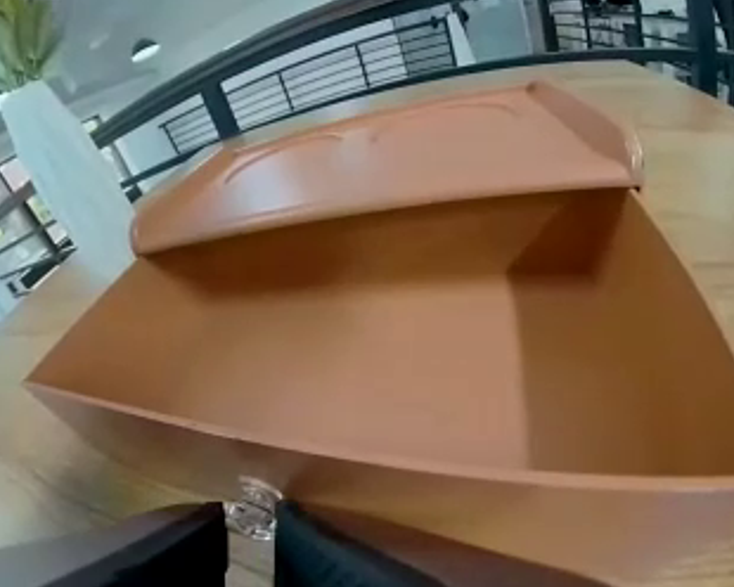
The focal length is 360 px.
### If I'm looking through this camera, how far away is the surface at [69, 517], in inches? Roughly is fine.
About 5 inches from the camera.

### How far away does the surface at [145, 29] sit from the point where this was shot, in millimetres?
Approximately 4046 millimetres.

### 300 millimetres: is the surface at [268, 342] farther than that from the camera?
nope

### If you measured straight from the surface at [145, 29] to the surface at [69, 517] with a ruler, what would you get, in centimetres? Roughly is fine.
I'd say 639 centimetres.

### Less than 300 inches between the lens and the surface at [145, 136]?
yep

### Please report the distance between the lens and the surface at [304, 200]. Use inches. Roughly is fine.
Maybe 7 inches.

